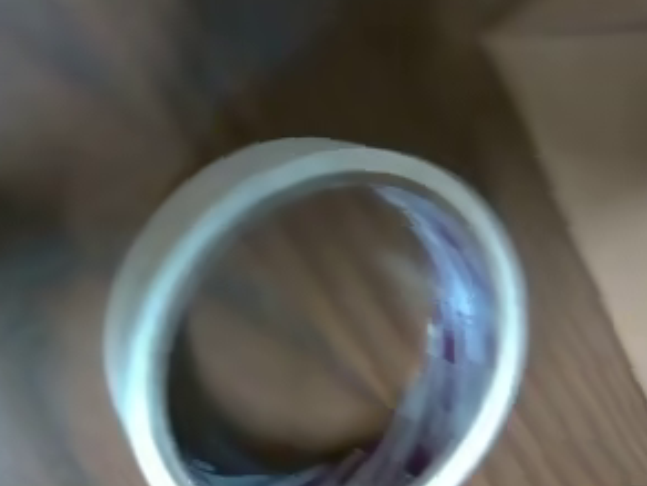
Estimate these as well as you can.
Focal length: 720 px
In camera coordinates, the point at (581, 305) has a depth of 8.1 inches.
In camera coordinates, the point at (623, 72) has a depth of 6.1 inches.
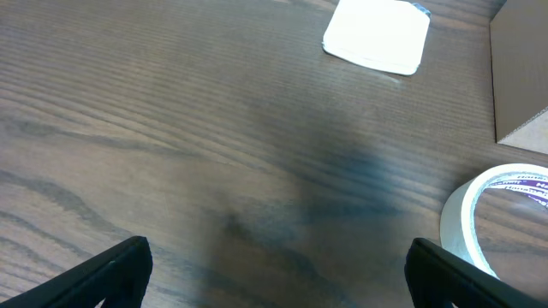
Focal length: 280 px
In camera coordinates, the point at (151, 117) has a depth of 8.5 inches.
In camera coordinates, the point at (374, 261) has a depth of 6.6 inches.
